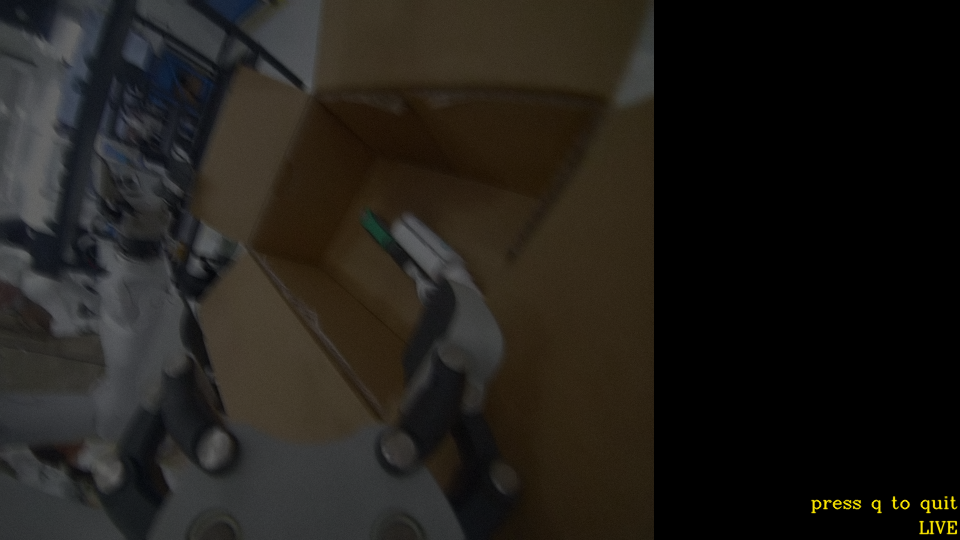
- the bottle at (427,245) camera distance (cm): 30.2
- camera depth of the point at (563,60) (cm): 12.6
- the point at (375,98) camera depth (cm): 25.0
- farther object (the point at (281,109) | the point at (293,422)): point at (281,109)
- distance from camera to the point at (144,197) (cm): 35.8
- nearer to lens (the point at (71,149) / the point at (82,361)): point at (71,149)
